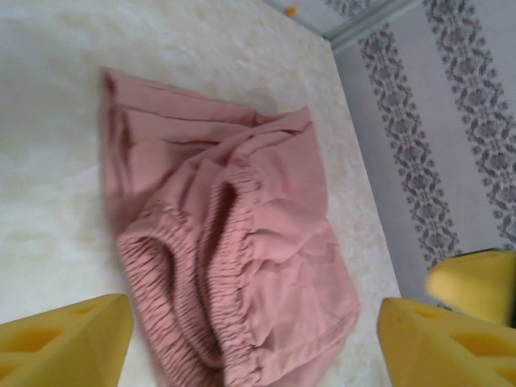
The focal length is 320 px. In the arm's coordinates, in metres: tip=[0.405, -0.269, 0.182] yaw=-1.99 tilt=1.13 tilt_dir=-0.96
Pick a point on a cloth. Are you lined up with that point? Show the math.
Cloth: pixel (242, 242)
Going straight down, the gripper lands at: (59, 324)
Error right in the picture ≈ 0.094 m
Error up in the picture ≈ 0.062 m
Picture right, in the arm's axes = (cos(yaw), sin(yaw)) = (cos(-1.99), sin(-1.99)) = (-0.407, -0.913)
Picture up, in the arm's axes = (-sin(yaw), cos(yaw)) = (0.913, -0.407)
Move = error right × picture right + error up × picture up = 0.094 × (-0.407, -0.913) + 0.062 × (0.913, -0.407) = (0.018, -0.111) m
Target = tip + move = (0.405, -0.269) + (0.018, -0.111) = (0.423, -0.380) m
Length of the move = √(0.018² + (-0.111)²) = 0.112 m
Lined up (within 0.02 m)? 0.112 ≥ 0.02, so no
